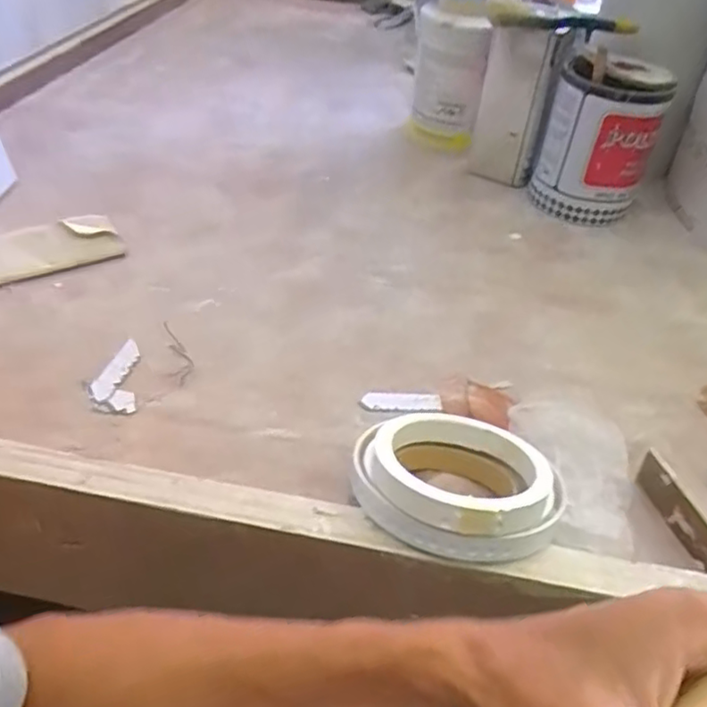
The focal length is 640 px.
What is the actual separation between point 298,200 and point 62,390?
19.28 inches

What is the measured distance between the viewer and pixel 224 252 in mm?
822

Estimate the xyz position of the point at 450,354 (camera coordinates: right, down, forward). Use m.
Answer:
(0.111, 0.002, 0.737)

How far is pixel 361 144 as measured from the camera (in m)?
1.164

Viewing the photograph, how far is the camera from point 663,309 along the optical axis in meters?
0.866

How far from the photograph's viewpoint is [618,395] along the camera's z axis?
0.729 m

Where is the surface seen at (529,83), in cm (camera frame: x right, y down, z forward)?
(29.0, -44.4, 105.7)

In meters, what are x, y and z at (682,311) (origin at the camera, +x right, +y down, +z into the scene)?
(0.444, -0.057, 0.868)

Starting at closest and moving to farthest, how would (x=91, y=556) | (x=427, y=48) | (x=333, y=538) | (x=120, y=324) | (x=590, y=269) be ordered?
1. (x=333, y=538)
2. (x=91, y=556)
3. (x=120, y=324)
4. (x=590, y=269)
5. (x=427, y=48)

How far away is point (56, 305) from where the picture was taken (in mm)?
737

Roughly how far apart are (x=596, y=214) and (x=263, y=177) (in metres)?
0.544

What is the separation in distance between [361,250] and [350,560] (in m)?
0.492

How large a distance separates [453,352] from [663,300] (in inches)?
13.66

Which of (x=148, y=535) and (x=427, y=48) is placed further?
(x=427, y=48)

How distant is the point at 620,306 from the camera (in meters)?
0.864

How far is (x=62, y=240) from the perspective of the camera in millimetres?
837

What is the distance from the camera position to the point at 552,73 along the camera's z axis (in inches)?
40.31

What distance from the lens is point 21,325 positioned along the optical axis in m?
0.711

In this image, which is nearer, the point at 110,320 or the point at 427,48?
the point at 110,320

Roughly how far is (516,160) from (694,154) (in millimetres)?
279

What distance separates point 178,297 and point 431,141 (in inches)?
23.80

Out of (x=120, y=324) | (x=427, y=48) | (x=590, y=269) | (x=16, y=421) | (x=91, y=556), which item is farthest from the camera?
(x=427, y=48)

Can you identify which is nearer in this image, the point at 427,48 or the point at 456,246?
the point at 456,246
